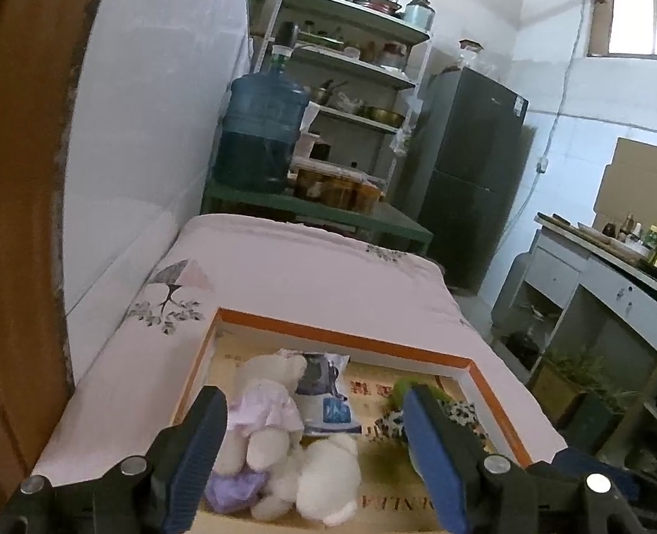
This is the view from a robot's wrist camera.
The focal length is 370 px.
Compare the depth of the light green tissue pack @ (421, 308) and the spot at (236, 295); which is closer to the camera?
not found
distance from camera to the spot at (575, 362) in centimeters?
132.1 cm
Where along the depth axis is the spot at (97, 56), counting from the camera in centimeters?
17.6 cm
